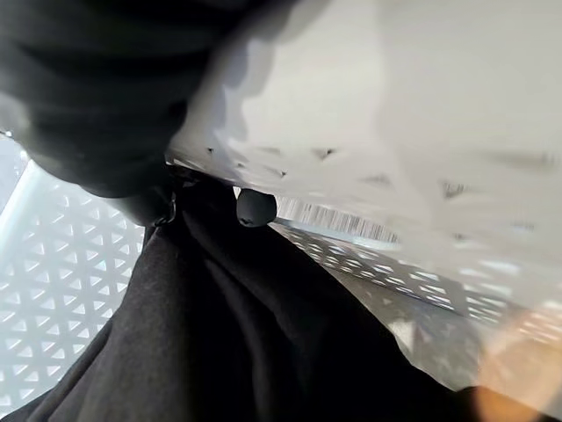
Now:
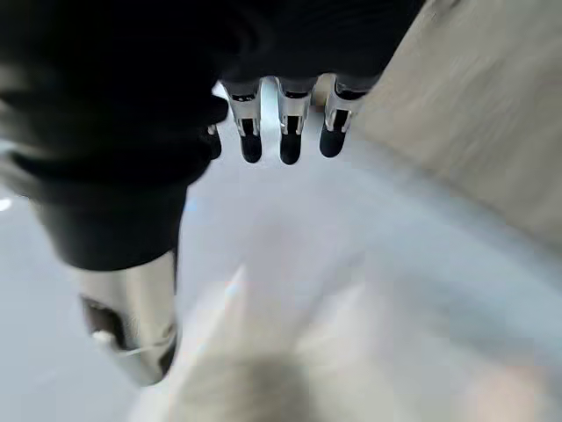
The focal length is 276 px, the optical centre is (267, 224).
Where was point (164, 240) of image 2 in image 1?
on the gripper
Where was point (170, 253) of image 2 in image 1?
on the gripper
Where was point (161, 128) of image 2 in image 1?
on the gripper
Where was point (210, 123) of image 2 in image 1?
on the gripper
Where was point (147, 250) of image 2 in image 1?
on the gripper
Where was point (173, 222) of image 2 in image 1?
on the gripper
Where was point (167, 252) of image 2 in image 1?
on the gripper
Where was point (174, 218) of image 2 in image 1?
on the gripper
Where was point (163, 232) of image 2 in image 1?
on the gripper
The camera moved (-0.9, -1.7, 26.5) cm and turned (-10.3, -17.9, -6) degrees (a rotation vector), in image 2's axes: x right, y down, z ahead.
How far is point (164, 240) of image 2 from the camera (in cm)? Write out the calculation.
Same point in image 1: it moves with the camera, so can't triangulate
Depth ~ 6.6 cm
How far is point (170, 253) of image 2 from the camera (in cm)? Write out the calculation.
Same point in image 1: it moves with the camera, so can't triangulate
Depth ~ 7.0 cm
